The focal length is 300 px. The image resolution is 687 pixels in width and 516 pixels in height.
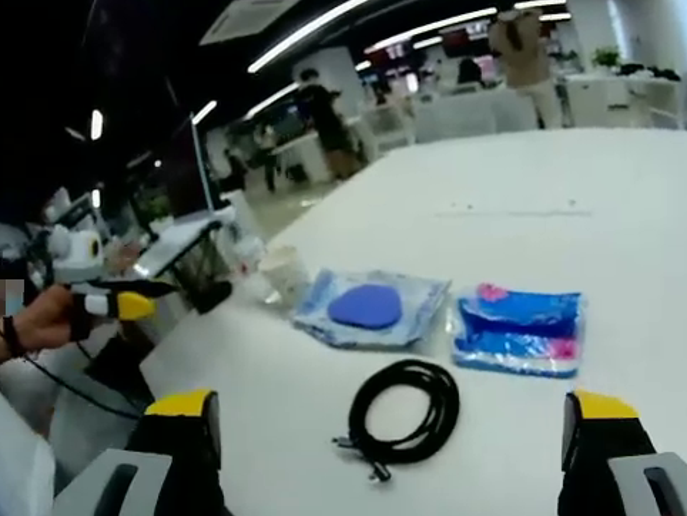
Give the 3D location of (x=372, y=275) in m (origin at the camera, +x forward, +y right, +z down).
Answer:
(0.434, 0.042, 0.026)

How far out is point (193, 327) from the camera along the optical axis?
573 millimetres

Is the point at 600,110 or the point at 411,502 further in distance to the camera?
the point at 600,110

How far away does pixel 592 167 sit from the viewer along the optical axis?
18.20 inches

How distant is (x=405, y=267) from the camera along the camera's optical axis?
1.460 feet

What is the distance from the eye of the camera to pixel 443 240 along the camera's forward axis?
1.529 ft

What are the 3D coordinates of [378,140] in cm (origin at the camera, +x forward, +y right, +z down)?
(292.7, 33.6, -121.0)

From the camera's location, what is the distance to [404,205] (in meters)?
0.651

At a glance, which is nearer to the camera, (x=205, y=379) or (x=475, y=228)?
(x=205, y=379)

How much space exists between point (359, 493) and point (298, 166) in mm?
4501

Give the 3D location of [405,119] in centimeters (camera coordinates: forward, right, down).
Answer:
(266.3, 56.9, -135.0)

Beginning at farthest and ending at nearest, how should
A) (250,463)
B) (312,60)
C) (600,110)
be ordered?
(312,60) → (600,110) → (250,463)

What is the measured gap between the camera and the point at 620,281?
9.20 inches

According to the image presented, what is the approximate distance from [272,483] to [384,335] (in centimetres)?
20.6

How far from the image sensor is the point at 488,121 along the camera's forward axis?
0.965 meters

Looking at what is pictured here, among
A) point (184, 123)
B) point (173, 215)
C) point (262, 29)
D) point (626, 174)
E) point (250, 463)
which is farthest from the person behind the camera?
point (262, 29)

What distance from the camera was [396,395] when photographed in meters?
0.266

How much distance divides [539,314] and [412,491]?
0.194m

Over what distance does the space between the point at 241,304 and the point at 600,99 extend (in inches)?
125.46

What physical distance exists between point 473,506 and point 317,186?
4.335m

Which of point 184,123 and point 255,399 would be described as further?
point 184,123

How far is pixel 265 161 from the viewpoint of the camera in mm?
4514

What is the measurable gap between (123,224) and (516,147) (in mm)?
3952
